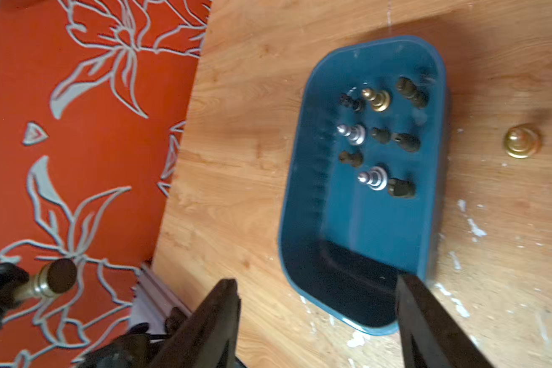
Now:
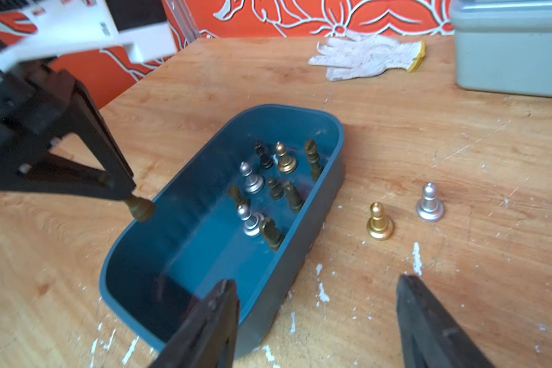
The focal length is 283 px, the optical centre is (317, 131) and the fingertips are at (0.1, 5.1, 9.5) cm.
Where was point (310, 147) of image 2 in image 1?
[403, 85]
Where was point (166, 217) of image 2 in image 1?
[299, 198]
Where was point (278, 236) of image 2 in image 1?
[407, 187]
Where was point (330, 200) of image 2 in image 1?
[448, 128]
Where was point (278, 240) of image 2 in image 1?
[408, 189]
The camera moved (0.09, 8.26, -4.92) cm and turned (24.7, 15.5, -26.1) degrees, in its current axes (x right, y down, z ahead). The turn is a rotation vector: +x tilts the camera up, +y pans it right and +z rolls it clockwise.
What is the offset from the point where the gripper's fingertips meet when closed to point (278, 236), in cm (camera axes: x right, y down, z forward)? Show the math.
Same point in image 1: (407, 187)
Lens distortion: small
Without the rotation = (407, 187) rotated by (-24.7, -15.5, 26.1) degrees = (269, 352)
Parallax in y = 352 − 236 = 116 px
Pixels from centre = 352 − 131 = 221 px
Depth = (focal length × move down − pixels from centre × move ahead) / parallax = (283 × 8.26 − 221 × (-4.92)) / 116 = (2337.58 − (-1087.32)) / 116 = 3424.9 / 116 = 29.5 cm
Right of the camera ≈ -4.0 cm
Down from the camera ≈ 10.3 cm
From the fingertips = (right, down, depth) − fingertips = (-4.0, 10.3, 29.5) − (0.1, 5.1, 9.5) = (-4.1, 5.2, 20.0) cm
Between the fingers? no
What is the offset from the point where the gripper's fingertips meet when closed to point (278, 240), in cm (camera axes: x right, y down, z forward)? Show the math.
Same point in image 1: (408, 189)
Lens distortion: small
Without the rotation = (408, 189) rotated by (-24.7, -15.5, 26.1) degrees = (269, 355)
Parallax in y = 355 − 240 = 115 px
Pixels from centre = 355 − 131 = 224 px
Depth = (focal length × move down − pixels from centre × move ahead) / parallax = (283 × 8.26 − 224 × (-4.92)) / 115 = (2337.58 − (-1102.08)) / 115 = 3439.66 / 115 = 29.9 cm
Right of the camera ≈ -4.1 cm
Down from the camera ≈ 10.8 cm
From the fingertips = (right, down, depth) − fingertips = (-4.1, 10.8, 29.9) − (0.1, 5.1, 9.5) = (-4.2, 5.7, 20.4) cm
Between the fingers? no
